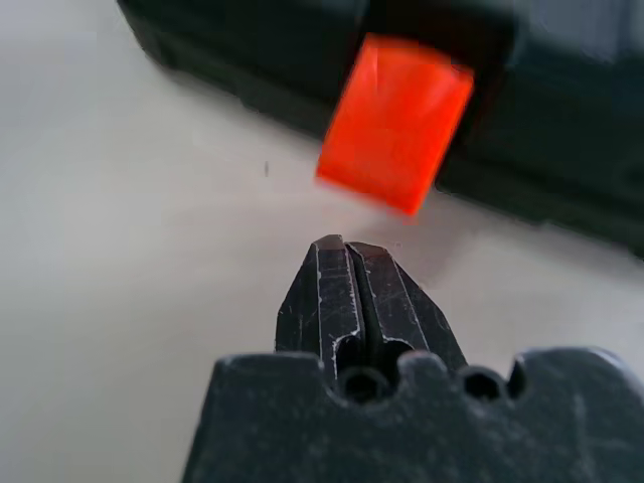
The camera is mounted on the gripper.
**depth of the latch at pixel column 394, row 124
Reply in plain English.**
Estimated at 8.5 cm.

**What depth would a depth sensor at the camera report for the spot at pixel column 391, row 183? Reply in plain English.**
Depth: 8.4 cm.

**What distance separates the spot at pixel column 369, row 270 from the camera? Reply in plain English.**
Its depth is about 8.2 cm.

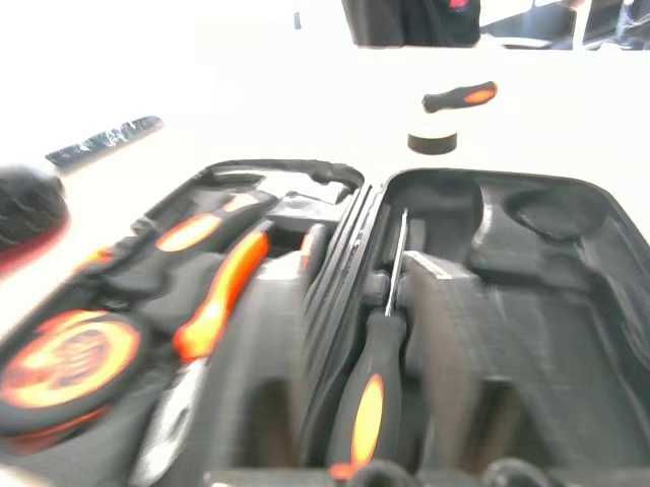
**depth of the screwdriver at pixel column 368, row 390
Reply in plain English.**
Estimated at 15.0 cm.

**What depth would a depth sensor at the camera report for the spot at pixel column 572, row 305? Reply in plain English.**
Depth: 19.5 cm.

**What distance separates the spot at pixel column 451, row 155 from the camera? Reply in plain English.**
Its depth is about 35.9 cm.

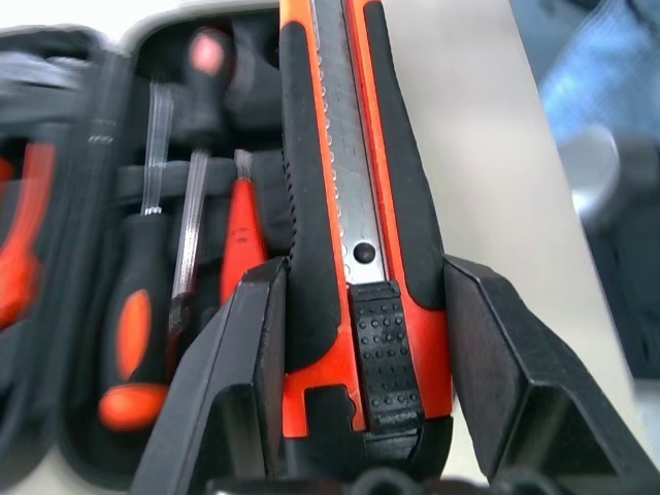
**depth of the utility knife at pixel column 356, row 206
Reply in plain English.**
Estimated at 10.6 cm.

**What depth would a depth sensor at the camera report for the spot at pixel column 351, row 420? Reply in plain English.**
Depth: 8.7 cm.

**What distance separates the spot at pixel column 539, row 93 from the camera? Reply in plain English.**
Its depth is about 23.4 cm.

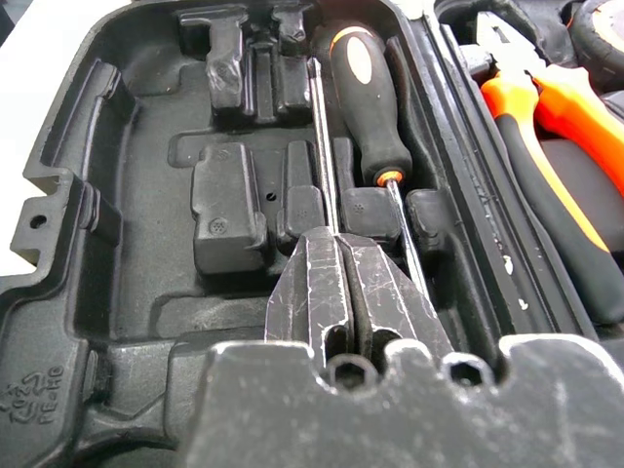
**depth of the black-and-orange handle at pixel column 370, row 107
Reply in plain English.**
Estimated at 14.3 cm.

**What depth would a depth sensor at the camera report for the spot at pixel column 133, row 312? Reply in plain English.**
Depth: 12.0 cm.

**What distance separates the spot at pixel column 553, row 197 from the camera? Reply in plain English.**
Its depth is about 11.8 cm.

